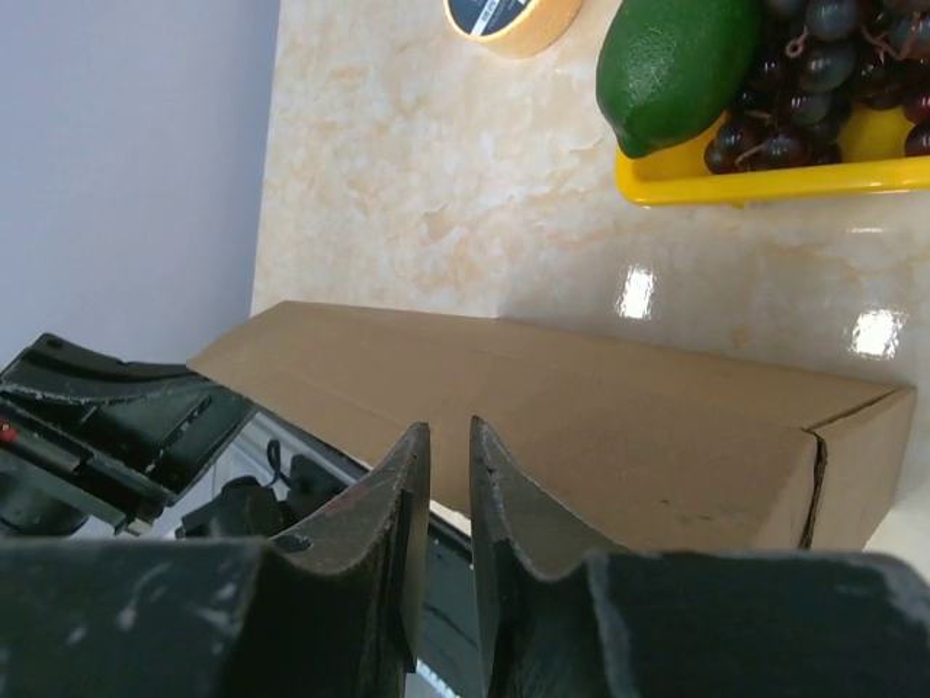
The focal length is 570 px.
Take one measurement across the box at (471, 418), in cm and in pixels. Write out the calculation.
Actual span ≈ 32.8 cm
Edges: (201, 373), (894, 489)
Span in pixels = sqrt((894 - 201)^2 + (489 - 373)^2) = 703 px
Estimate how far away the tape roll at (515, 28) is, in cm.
40.9
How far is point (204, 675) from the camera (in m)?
0.03
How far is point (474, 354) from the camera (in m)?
0.24
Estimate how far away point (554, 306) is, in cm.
40.5
